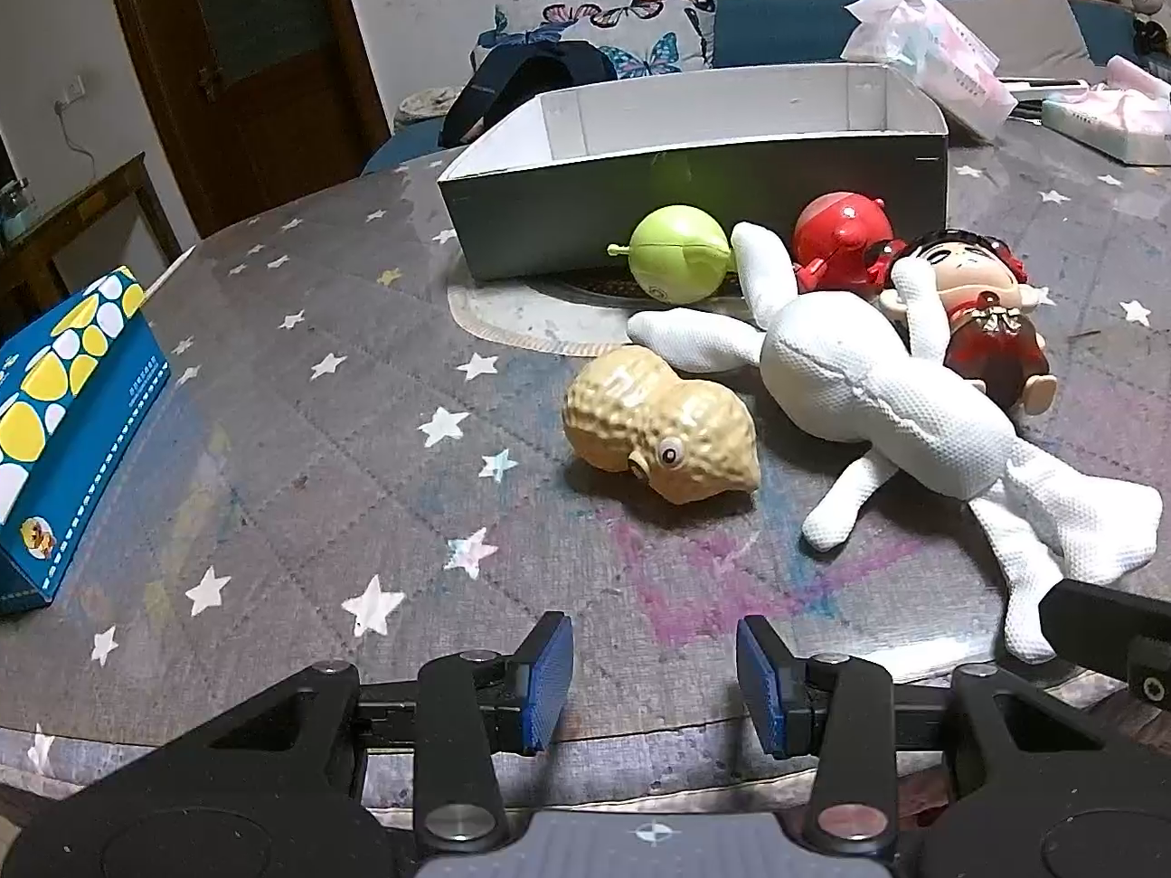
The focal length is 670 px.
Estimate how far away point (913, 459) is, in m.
0.198
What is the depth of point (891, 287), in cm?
25.7
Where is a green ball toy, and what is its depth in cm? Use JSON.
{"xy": [679, 257], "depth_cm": 30.0}
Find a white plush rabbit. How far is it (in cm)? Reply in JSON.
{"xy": [835, 363], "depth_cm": 21.2}
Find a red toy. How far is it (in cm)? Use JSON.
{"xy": [840, 237], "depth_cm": 28.2}
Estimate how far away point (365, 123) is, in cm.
187.9
